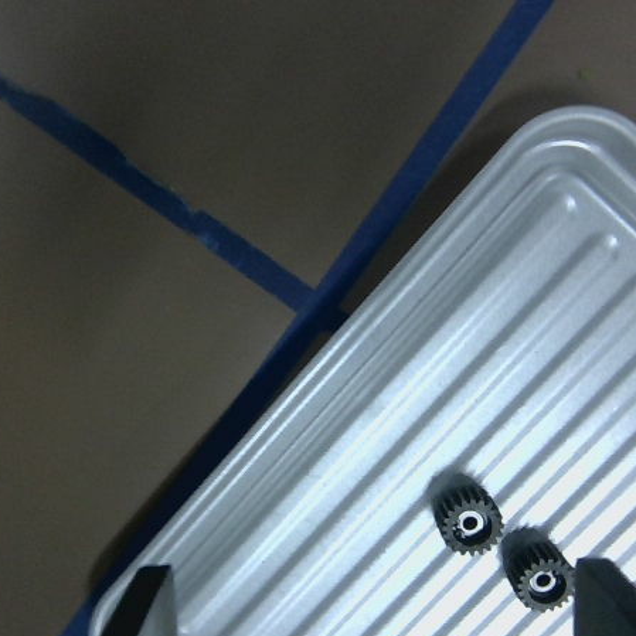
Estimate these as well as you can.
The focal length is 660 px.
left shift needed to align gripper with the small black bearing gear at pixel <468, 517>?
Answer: nope
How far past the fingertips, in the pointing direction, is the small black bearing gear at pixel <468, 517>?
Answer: approx. 71 mm
